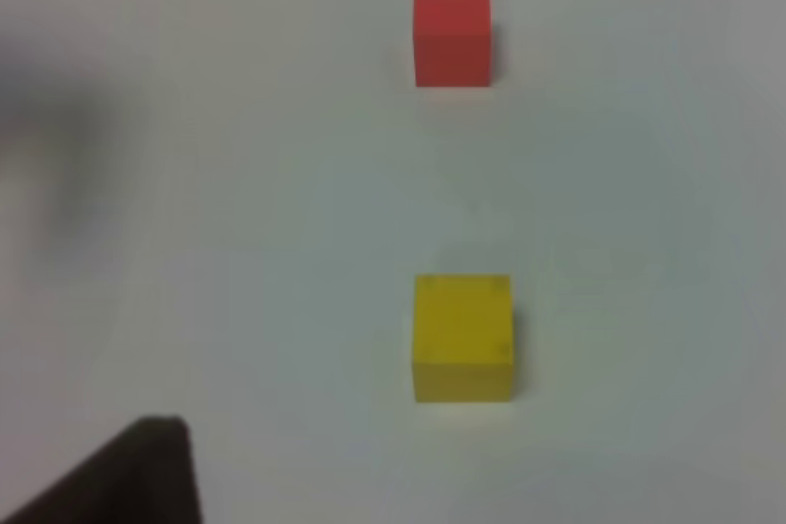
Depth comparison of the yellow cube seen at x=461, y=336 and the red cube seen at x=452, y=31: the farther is the red cube.
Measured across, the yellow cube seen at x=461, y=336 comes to 40 mm.
